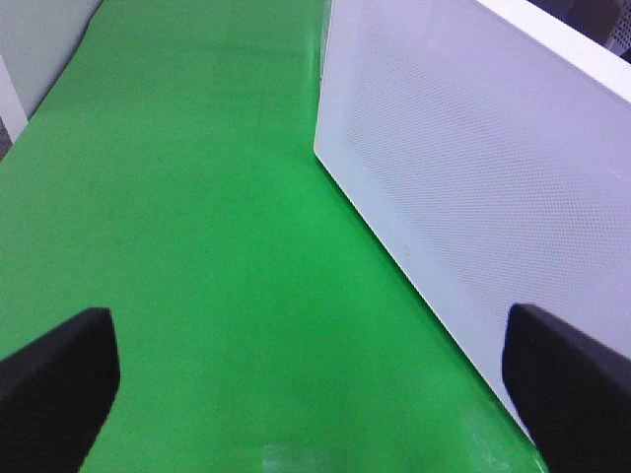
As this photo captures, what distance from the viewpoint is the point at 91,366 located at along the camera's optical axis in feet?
0.349

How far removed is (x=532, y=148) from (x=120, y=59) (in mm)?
552

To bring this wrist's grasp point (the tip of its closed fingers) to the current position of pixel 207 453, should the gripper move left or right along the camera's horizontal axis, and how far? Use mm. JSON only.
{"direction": "left", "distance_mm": 71}

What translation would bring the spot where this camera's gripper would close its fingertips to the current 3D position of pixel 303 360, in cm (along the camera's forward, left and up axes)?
(25.8, 0.8, -8.1)

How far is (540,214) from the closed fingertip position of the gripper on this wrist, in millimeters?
205

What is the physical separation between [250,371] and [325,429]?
70 mm

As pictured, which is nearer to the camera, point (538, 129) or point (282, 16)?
point (538, 129)

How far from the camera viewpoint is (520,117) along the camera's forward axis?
271 millimetres

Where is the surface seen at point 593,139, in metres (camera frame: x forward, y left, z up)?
(0.236, -0.134, 0.036)

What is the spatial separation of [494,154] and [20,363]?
271 mm

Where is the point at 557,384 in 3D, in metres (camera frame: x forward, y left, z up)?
(0.099, -0.049, -0.034)

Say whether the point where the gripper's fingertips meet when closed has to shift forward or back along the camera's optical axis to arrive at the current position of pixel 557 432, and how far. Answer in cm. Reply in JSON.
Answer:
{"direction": "back", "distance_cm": 2.1}

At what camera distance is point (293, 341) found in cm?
38.9

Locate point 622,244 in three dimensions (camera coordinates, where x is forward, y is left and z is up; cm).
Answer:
(23.8, -15.0, -1.5)

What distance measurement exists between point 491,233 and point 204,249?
250 millimetres

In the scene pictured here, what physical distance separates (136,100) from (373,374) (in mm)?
424

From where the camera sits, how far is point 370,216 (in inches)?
18.06

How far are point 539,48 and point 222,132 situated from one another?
37.8 cm

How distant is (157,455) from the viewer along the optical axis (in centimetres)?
32.8

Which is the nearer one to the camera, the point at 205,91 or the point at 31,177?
the point at 31,177

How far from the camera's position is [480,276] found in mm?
340

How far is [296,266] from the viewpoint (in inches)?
17.20

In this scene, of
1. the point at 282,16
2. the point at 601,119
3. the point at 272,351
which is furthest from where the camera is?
the point at 282,16

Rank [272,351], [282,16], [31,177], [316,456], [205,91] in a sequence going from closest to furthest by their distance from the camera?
1. [316,456]
2. [272,351]
3. [31,177]
4. [205,91]
5. [282,16]

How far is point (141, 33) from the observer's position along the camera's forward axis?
0.689 m

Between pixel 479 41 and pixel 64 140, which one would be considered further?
pixel 64 140

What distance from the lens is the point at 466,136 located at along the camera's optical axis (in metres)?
0.313
